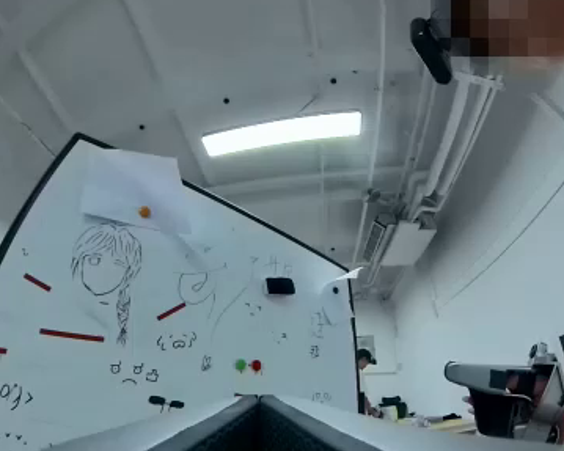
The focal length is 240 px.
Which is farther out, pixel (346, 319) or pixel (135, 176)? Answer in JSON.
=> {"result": "pixel (346, 319)"}
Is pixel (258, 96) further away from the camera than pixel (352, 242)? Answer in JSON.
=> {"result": false}
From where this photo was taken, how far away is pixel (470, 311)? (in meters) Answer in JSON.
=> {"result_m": 2.34}
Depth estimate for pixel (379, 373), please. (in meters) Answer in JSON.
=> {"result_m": 3.79}
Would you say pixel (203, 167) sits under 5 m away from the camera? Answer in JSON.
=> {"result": true}
